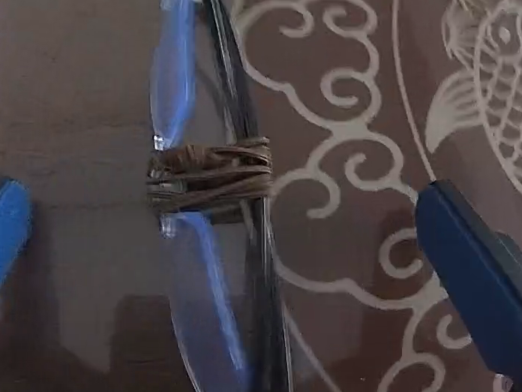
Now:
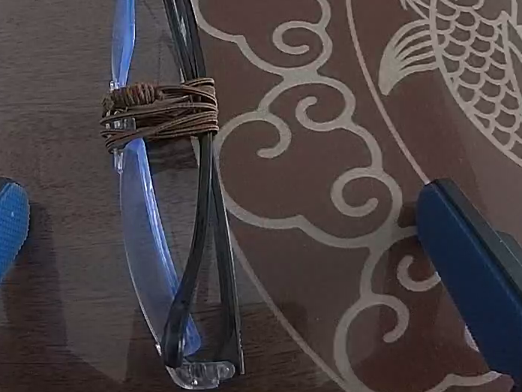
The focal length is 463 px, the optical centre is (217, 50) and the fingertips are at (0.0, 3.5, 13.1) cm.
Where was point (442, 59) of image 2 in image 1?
[485, 114]
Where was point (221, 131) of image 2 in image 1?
[272, 192]
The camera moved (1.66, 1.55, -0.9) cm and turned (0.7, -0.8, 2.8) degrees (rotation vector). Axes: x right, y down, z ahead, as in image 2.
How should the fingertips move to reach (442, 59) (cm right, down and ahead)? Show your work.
Same point in image 1: (485, 114)
Lens distortion: too large to triangulate
Depth ≈ 14.2 cm
Right of the camera ≈ 7.6 cm
Down from the camera ≈ 0.3 cm
From the fingertips = (right, down, depth) - fingertips = (7.6, 0.3, 14.2) - (0.0, 3.5, 13.1) = (7.6, -3.2, 1.1) cm
Between the fingers? no
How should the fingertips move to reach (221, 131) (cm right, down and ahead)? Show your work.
Same point in image 1: (272, 192)
Lens distortion: small
Corrected for the turn = (272, 192) rotated by (-0.7, 0.8, -2.8) degrees = (286, 195)
Parallax in x = 286 - 221 = 65 px
Pixels from centre = 286 - 217 = 69 px
Depth = (focal length × move right - pixels from centre × move ahead) / parallax = (463 × 1.66 - 69 × (-0.9)) / 65 = (768.58 - (-62.1)) / 65 = 830.68 / 65 = 12.8 cm
Right of the camera = (x - centre x) × depth / focal length = (221 - 217) × 12.8 / 463 = 0.1 cm
Down from the camera = (y - centre y) × depth / focal length = (131 - 50) × 12.8 / 463 = 2.2 cm
From the fingertips = (right, down, depth) - fingertips = (0.1, 2.2, 12.8) - (0.0, 3.5, 13.1) = (0.1, -1.3, -0.3) cm
Between the fingers? maybe
